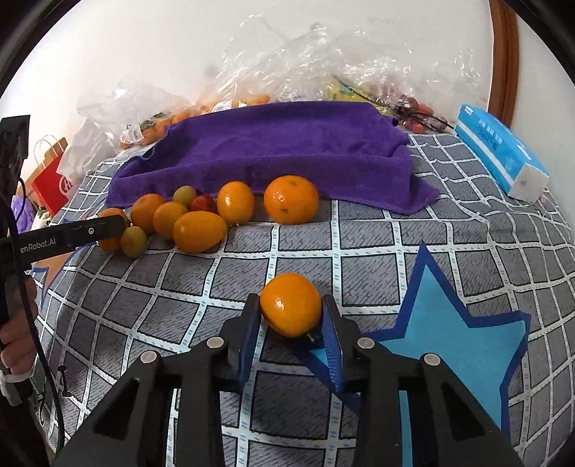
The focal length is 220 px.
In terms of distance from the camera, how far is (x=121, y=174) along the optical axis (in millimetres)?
221

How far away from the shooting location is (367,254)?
0.140 metres

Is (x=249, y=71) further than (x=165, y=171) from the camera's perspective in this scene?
Yes

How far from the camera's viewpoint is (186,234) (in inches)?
6.04

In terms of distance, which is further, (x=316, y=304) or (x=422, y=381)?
(x=316, y=304)

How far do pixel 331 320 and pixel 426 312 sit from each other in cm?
6.8

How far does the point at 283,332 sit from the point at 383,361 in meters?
0.052

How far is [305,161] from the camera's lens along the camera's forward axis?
0.582 feet

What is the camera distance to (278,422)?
0.253 feet

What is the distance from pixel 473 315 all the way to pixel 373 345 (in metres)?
0.091

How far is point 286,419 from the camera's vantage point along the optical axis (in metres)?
0.078

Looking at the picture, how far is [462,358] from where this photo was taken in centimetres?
8.2

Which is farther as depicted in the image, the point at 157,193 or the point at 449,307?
the point at 157,193

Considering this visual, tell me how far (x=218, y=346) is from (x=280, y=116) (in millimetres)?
344

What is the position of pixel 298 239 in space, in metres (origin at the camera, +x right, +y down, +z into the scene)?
(0.008, 0.004, 0.157)

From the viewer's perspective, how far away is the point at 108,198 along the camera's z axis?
22.8 cm

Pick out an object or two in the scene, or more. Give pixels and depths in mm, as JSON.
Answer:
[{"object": "small orange", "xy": [290, 304], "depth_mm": 99}]

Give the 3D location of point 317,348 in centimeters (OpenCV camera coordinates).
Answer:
(1.5, 5.9, 10.4)
